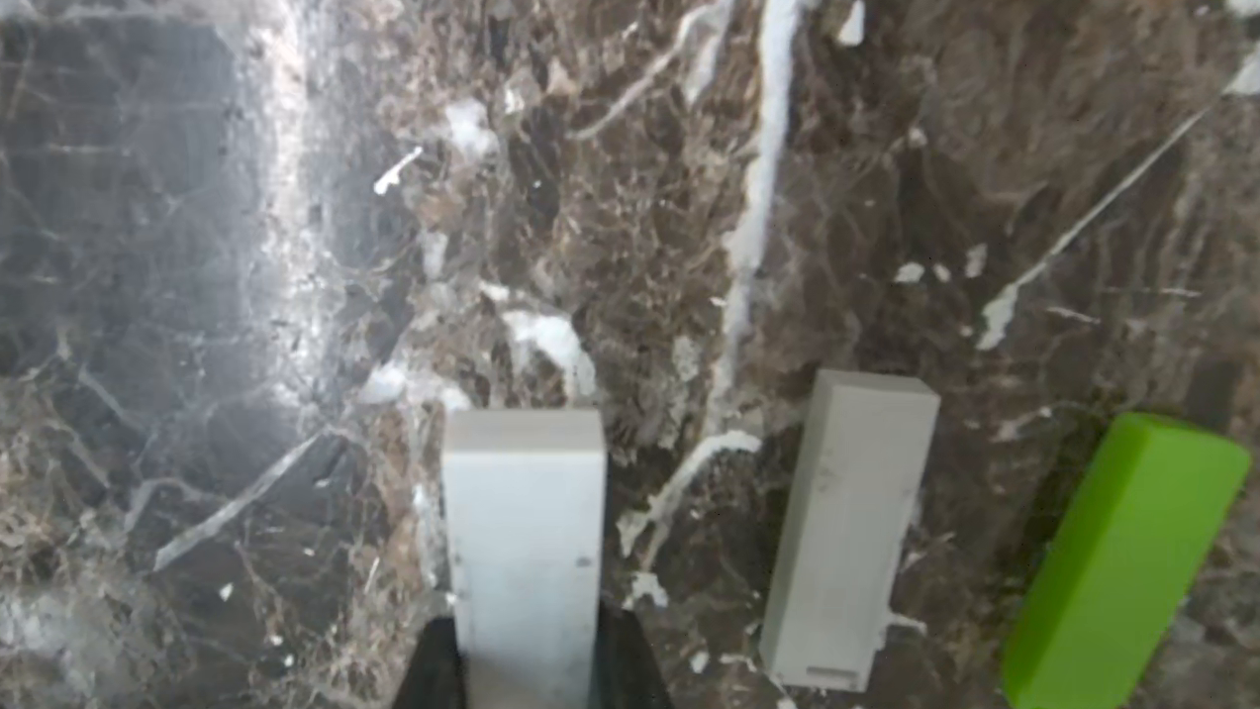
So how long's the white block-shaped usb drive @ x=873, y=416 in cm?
5.7

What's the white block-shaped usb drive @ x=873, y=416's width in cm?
2.0

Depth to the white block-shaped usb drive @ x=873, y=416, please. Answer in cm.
10.9

